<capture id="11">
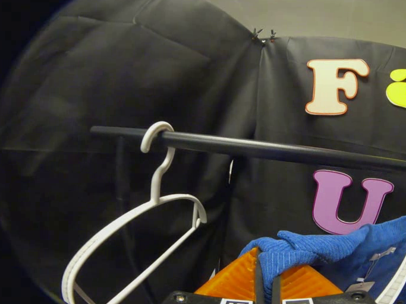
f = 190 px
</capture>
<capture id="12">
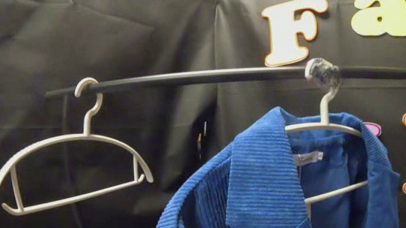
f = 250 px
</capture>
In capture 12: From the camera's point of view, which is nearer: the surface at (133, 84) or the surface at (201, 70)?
the surface at (133, 84)
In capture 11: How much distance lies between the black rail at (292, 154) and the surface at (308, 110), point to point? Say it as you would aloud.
sixty-five centimetres
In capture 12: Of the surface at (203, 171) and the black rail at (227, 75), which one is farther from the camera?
the black rail at (227, 75)
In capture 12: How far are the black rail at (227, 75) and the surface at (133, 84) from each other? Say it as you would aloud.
twelve centimetres
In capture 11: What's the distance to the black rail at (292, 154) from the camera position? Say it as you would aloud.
fifteen centimetres
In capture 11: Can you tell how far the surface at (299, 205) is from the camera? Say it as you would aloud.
sixty-four centimetres
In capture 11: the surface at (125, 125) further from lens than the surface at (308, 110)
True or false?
false
